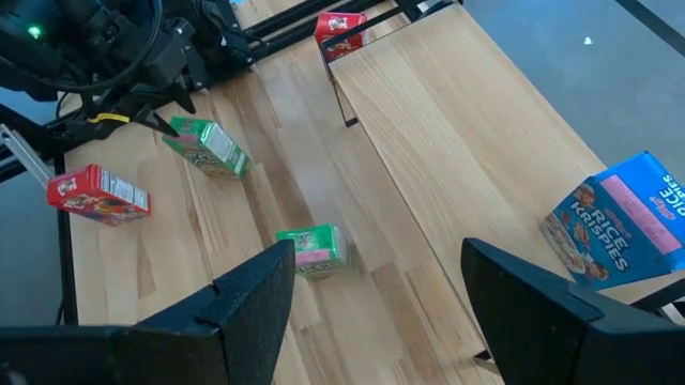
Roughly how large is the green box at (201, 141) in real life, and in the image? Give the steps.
Actual span ≈ 13.7 cm
Edges: (171, 118), (243, 173)
Span in pixels = sqrt((243 - 171)^2 + (173 - 118)^2) = 91 px
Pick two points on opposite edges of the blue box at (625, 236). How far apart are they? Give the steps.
Actual span ≈ 7.3 cm
Edges: (596, 175), (645, 278)
Span in pixels = sqrt((645 - 596)^2 + (278 - 175)^2) = 114 px
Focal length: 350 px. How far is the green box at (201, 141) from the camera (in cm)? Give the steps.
Distance from the camera = focal length * actual span / span in pixels = 350 * 13.7 / 91 = 52.7 cm
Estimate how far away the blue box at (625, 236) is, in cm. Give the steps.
Distance from the camera = focal length * actual span / span in pixels = 350 * 7.3 / 114 = 22.4 cm
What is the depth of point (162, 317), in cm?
6.1
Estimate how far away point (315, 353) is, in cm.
46.9
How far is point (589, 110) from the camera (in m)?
1.44
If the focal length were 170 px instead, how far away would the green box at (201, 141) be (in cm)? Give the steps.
Distance from the camera = focal length * actual span / span in pixels = 170 * 13.7 / 91 = 25.6 cm
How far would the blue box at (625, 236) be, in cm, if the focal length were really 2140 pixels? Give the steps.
Distance from the camera = focal length * actual span / span in pixels = 2140 * 7.3 / 114 = 137.0 cm
